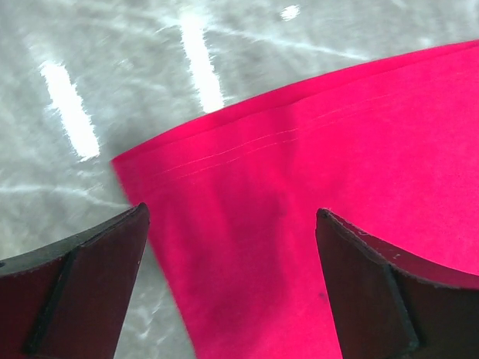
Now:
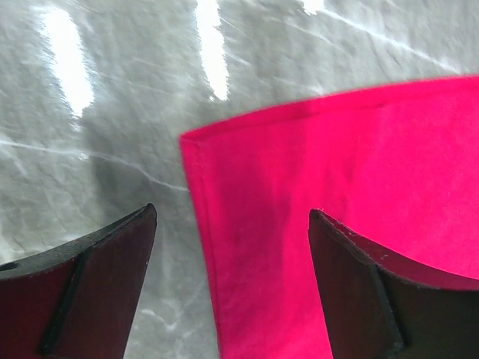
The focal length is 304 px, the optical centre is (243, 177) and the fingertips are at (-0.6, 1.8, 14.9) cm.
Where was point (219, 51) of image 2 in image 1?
[134, 81]
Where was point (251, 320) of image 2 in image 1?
[217, 319]
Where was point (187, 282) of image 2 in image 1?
[149, 290]
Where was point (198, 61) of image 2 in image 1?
[117, 93]
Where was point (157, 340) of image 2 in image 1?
[133, 349]
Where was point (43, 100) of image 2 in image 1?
out of view
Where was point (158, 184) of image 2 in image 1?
[102, 204]
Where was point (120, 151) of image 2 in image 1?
[63, 181]
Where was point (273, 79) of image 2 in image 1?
[188, 97]
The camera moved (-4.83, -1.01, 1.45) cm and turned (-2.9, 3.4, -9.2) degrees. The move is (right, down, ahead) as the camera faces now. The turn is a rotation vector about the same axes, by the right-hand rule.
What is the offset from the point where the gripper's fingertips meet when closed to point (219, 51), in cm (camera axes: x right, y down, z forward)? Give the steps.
Same point in image 1: (134, 81)
Lens distortion: small
Corrected for the turn = (134, 81) rotated by (2.9, -3.4, 9.2) degrees = (130, 43)
Parallax in x = 130 - 219 = -89 px
Pixels from centre = 130 - 243 = -113 px
Depth = (focal length * move right - pixels from centre * move ahead) / parallax = (304 * (-4.83) - (-113) * 1.45) / (-89) = (-1468.32 - (-163.85)) / (-89) = -1304.47 / (-89) = 14.7 cm
Right of the camera = (x - centre x) * depth / focal length = (219 - 243) * 14.7 / 304 = -1.2 cm
Down from the camera = (y - centre y) * depth / focal length = (51 - 177) * 14.7 / 304 = -6.1 cm
Offset = (right, down, depth) - fingertips = (-1.2, -6.1, 14.7) - (-0.6, 1.8, 14.9) = (-0.6, -7.9, -0.2) cm
Between the fingers? no
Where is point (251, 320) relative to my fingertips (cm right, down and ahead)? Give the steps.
Same point in image 1: (217, 319)
Lens distortion: small
Corrected for the turn = (217, 319) rotated by (2.9, -3.4, 9.2) degrees = (179, 295)
Parallax in x = 179 - 251 = -72 px
Pixels from centre = 179 - 243 = -64 px
Depth = (focal length * move right - pixels from centre * move ahead) / parallax = (304 * (-4.83) - (-64) * 1.45) / (-72) = (-1468.32 - (-92.8)) / (-72) = -1375.52 / (-72) = 19.1 cm
Right of the camera = (x - centre x) * depth / focal length = (251 - 243) * 19.1 / 304 = 0.5 cm
Down from the camera = (y - centre y) * depth / focal length = (320 - 177) * 19.1 / 304 = 9.0 cm
Offset = (right, down, depth) - fingertips = (0.5, 9.0, 19.1) - (-0.6, 1.8, 14.9) = (1.1, 7.2, 4.2) cm
Between the fingers? no
